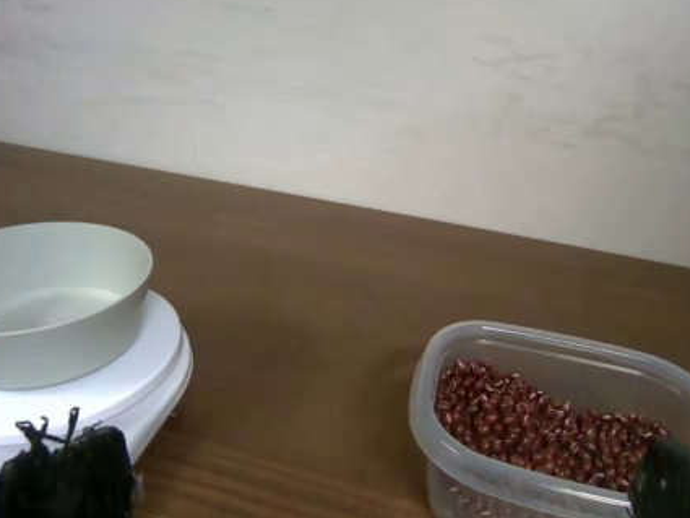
Q: Moving sideways, through which edge could the bowl located at x=21, y=299 leave the frame after the shorter trip: left or right?
A: Left.
Q: Suppose you stand behind the camera facing the same way. Which shoulder, right or left, is the bowl located at x=21, y=299 farther from?
A: Right.
